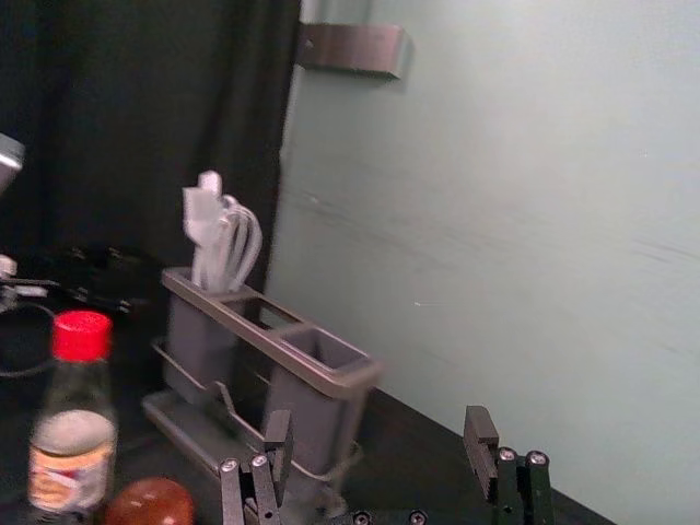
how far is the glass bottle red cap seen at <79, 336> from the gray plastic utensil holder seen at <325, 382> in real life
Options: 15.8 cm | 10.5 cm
15.8 cm
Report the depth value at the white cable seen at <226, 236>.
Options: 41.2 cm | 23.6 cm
41.2 cm
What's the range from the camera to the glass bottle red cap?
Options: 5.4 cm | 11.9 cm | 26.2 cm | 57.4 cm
26.2 cm
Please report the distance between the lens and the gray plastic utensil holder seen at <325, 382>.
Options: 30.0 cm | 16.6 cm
30.0 cm
